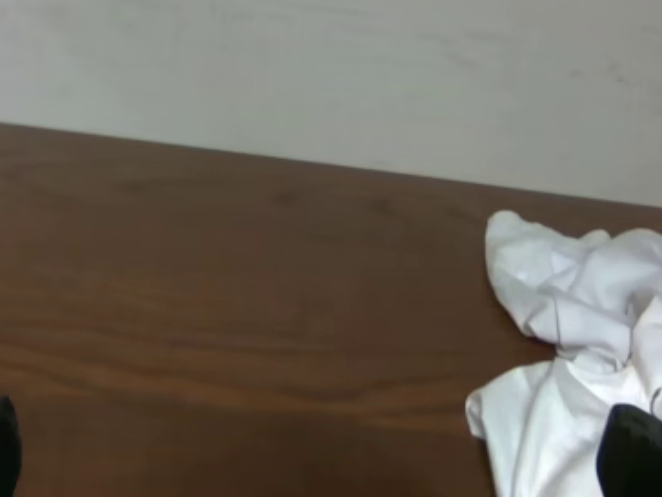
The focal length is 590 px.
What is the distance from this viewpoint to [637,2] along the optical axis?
1.784 ft

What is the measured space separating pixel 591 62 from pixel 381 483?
463 mm

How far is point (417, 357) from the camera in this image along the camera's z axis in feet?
1.252

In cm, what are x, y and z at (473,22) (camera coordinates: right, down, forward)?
(13.3, -21.0, 54.7)

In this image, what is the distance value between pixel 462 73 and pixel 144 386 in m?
0.419

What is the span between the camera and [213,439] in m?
0.301

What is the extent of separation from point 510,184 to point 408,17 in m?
0.212

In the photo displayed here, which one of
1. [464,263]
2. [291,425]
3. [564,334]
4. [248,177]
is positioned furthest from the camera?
[248,177]

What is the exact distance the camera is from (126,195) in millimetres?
498

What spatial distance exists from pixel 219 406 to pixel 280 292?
11.4 cm

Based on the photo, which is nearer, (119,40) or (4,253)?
(4,253)

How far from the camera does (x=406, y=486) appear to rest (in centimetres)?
29.8

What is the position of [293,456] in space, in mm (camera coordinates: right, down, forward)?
(-19, 105, 302)

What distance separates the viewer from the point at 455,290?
456mm

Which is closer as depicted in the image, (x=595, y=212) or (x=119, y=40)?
(x=119, y=40)

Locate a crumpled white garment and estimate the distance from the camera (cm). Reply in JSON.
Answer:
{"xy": [642, 370], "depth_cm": 35.3}

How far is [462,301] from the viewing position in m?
0.445

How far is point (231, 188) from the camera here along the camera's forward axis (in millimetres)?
539
